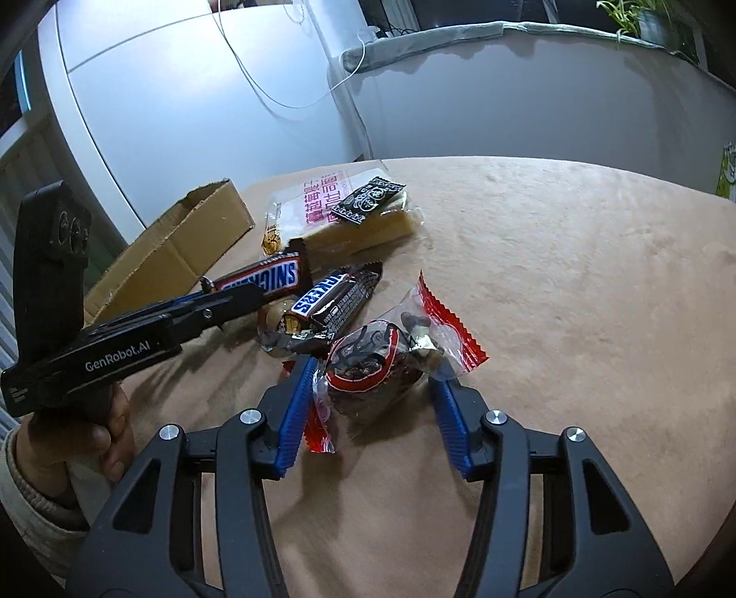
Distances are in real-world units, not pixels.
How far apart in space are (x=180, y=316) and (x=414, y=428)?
12.2 cm

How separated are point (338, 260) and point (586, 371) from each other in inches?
6.85

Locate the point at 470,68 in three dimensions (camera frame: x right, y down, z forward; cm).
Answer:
(23.4, -51.8, 47.4)

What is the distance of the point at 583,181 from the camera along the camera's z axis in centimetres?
19.4

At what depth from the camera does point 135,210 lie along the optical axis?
0.308 metres

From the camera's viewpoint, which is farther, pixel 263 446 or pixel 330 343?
pixel 330 343

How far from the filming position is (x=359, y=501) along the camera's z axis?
9.3cm

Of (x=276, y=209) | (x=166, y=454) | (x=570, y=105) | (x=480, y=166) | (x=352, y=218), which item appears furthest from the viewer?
(x=570, y=105)

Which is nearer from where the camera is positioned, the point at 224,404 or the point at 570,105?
the point at 224,404

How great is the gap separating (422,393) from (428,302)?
0.042 meters

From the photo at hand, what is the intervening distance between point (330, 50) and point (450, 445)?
878 mm

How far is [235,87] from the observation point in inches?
15.73

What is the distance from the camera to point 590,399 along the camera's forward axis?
0.090 meters

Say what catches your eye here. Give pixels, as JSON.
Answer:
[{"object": "red-and-clear snack packet", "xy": [377, 364]}]

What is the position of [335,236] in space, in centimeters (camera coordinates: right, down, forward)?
(-2.4, -3.8, 19.4)

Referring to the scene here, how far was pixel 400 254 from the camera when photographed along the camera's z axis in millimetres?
196

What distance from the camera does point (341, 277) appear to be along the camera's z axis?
0.163 meters

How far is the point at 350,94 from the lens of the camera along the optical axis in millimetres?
653
